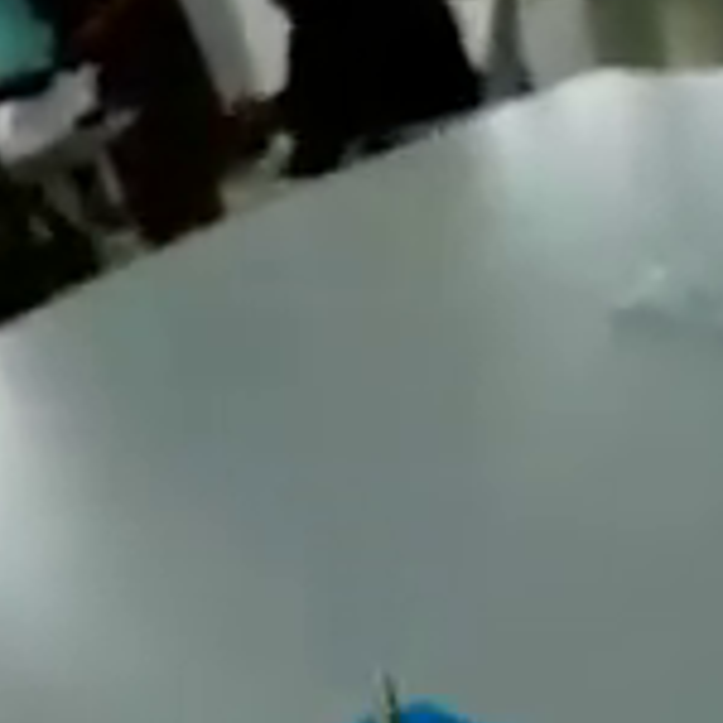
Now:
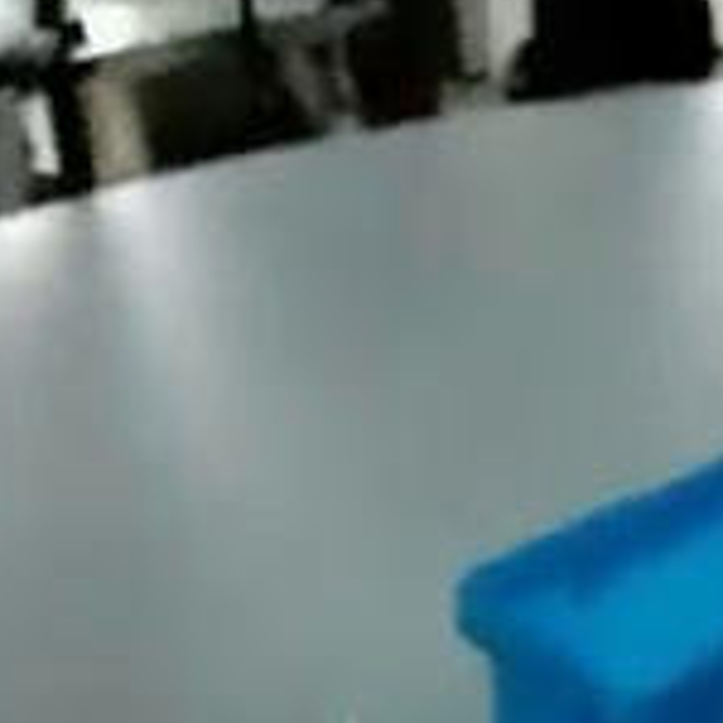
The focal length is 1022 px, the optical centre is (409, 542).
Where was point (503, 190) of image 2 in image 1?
[196, 335]
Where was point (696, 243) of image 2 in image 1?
[392, 354]
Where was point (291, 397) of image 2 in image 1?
out of view
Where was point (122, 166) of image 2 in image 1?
out of view
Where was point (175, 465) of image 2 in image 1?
out of view
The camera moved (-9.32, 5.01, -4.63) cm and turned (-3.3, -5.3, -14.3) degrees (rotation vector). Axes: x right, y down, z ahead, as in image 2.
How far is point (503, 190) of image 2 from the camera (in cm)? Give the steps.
Same point in image 1: (196, 335)
Lens distortion: too large to triangulate
Depth ≈ 61.8 cm
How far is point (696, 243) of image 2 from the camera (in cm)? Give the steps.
Same point in image 1: (392, 354)
Lens distortion: too large to triangulate
Depth ≈ 51.6 cm
